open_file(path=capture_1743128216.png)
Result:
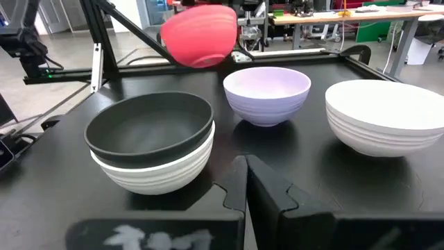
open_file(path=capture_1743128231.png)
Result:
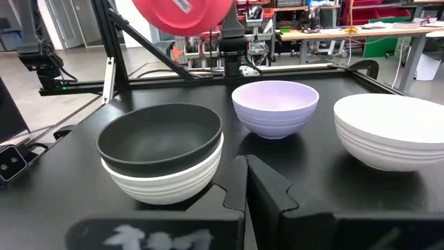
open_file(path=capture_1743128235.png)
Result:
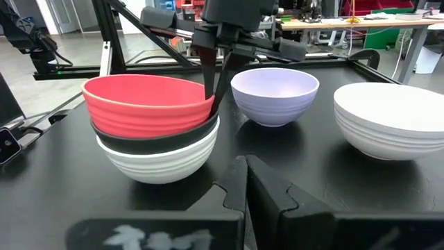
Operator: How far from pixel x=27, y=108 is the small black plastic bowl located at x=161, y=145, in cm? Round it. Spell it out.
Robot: Two hundred eighty-eight centimetres
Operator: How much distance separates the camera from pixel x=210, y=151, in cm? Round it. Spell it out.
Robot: Twenty-seven centimetres
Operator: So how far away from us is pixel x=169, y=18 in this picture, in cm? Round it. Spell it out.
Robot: Twenty-four centimetres
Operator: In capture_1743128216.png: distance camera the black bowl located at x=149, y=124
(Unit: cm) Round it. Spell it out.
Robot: Thirty-three centimetres
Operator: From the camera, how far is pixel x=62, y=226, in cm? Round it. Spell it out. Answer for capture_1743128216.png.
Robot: Twenty-five centimetres
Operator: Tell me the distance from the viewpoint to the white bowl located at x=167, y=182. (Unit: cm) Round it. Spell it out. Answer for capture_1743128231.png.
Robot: Twenty-three centimetres
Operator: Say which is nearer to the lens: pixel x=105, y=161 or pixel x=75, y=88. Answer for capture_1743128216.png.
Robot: Pixel x=105, y=161
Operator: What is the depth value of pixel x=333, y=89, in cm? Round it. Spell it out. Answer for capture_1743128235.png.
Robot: Fifty-one centimetres
